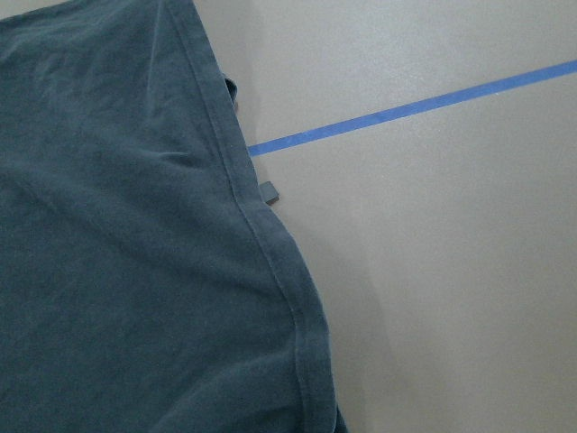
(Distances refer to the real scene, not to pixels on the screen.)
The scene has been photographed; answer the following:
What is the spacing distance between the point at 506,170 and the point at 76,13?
432 millimetres

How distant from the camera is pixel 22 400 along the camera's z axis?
0.30 metres

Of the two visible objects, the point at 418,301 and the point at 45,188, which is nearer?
the point at 418,301

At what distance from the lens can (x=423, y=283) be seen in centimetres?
28.2

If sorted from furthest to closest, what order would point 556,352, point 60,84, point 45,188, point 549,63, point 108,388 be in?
point 60,84 → point 45,188 → point 549,63 → point 108,388 → point 556,352

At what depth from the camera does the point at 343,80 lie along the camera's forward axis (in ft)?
1.13

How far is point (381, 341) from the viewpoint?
275mm

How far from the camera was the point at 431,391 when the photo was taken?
0.26 m

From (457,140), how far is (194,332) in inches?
9.27

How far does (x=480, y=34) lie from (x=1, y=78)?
44.4 cm

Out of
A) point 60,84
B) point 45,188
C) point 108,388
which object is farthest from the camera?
point 60,84

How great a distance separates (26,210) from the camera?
35.1 cm

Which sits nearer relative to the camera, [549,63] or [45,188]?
[549,63]

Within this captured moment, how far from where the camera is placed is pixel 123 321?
0.30 m

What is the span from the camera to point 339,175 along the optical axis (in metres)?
0.32

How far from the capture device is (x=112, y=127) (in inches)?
14.32

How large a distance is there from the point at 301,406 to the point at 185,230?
0.469 ft

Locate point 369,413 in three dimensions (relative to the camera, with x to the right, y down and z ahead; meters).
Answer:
(0.050, 0.125, 0.263)

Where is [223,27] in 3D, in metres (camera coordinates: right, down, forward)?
(-0.062, -0.175, 0.388)

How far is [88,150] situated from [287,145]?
17.3 cm

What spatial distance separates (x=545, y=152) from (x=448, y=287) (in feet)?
0.40

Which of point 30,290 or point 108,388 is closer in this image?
point 108,388

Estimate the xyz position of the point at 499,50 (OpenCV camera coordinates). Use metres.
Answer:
(0.166, -0.130, 0.328)
